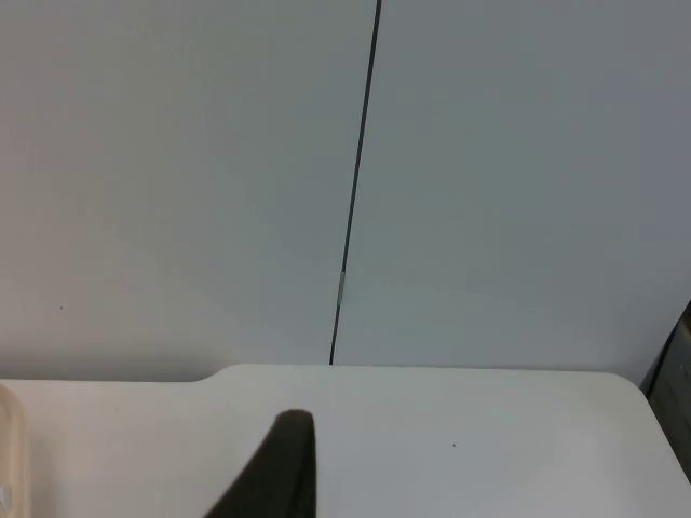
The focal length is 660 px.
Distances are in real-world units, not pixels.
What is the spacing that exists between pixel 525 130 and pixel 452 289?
0.632ft

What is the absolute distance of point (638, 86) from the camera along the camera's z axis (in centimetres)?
57.1

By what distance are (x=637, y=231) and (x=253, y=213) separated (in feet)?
1.274

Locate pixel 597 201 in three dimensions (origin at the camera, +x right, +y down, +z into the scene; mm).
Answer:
(247, -75, 646)

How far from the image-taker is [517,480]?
0.674 m

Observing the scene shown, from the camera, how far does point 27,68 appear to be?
52.8cm

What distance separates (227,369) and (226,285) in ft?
0.397

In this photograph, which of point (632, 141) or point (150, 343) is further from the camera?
point (150, 343)

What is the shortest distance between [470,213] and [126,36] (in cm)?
34.3

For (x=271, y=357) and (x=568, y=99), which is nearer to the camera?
(x=568, y=99)

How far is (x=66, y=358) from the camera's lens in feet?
2.417

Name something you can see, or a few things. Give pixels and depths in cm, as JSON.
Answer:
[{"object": "partition wall", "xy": [486, 183], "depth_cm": 62.4}]

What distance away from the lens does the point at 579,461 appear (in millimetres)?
702

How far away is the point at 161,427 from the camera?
68.5cm

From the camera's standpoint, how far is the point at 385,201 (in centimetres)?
62.9

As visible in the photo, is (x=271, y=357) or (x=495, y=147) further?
(x=271, y=357)

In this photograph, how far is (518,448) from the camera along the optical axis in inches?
27.90

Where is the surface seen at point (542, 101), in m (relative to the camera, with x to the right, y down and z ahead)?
(0.172, -0.153, 0.574)
